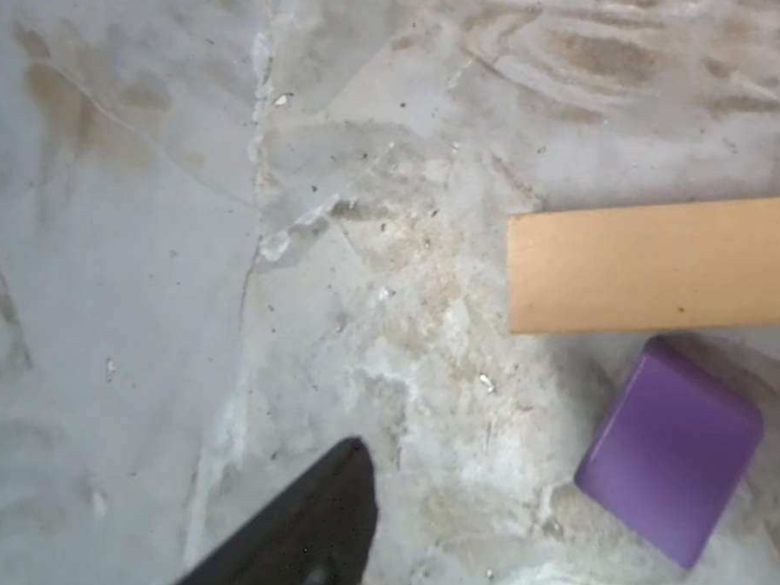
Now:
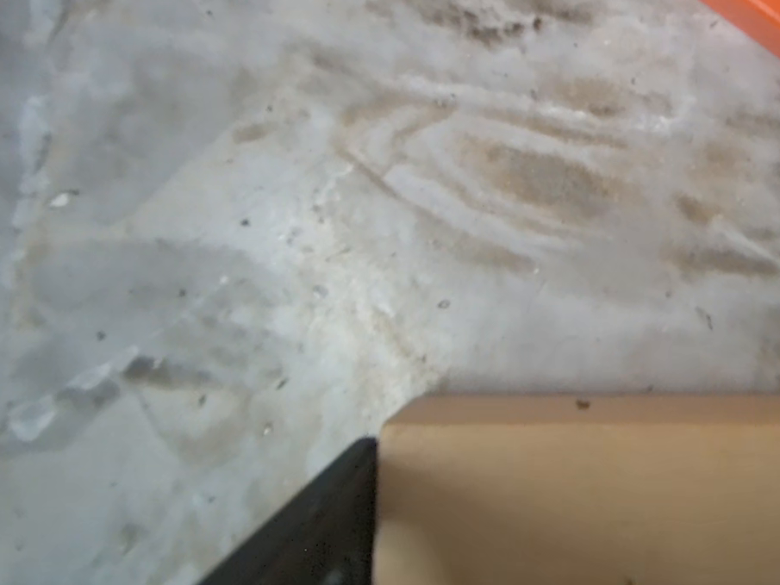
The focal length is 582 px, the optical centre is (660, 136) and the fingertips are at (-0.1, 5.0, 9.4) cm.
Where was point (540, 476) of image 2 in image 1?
[616, 243]
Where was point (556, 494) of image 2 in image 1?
[627, 255]
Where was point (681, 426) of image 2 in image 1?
[713, 203]
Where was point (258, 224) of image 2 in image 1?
[411, 105]
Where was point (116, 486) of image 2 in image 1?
[331, 287]
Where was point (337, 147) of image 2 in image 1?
[461, 47]
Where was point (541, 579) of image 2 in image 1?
[620, 311]
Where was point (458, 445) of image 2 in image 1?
[559, 226]
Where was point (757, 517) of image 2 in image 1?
[769, 261]
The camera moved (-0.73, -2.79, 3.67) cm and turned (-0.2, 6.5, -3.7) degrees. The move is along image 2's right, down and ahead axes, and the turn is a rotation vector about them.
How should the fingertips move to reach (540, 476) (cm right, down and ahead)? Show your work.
In image 1: (616, 243)
Lens distortion: small
With the camera's turn undone = (616, 243) rotated by (0.2, -6.5, 3.7) degrees = (542, 237)
Parallax in y = 237 - 476 = -239 px
Pixels from centre = 237 - 136 = 101 px
Depth = (focal length · move down - pixels from centre · move ahead) / parallax = (582 · (-2.79) - 101 · 3.67) / (-239) = (-1623.78 - 370.67) / (-239) = -1994.45 / (-239) = 8.3 cm
Right of the camera ≈ -1.7 cm
Down from the camera ≈ 4.6 cm
Offset = (right, down, depth) - fingertips = (-1.7, 4.6, 8.3) - (-0.1, 5.0, 9.4) = (-1.6, -0.4, -1.1) cm
Between the fingers? yes
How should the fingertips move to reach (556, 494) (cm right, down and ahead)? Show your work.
In image 1: (627, 255)
Lens distortion: small
With the camera's turn undone = (627, 255) rotated by (0.2, -6.5, 3.7) degrees = (552, 250)
Parallax in y = 250 - 494 = -244 px
Pixels from centre = 250 - 136 = 114 px
Depth = (focal length · move down - pixels from centre · move ahead) / parallax = (582 · (-2.79) - 114 · 3.67) / (-244) = (-1623.78 - 418.38) / (-244) = -2042.16 / (-244) = 8.4 cm
Right of the camera ≈ -1.5 cm
Down from the camera ≈ 4.8 cm
Offset = (right, down, depth) - fingertips = (-1.5, 4.8, 8.4) - (-0.1, 5.0, 9.4) = (-1.4, -0.2, -1.0) cm
Between the fingers? yes
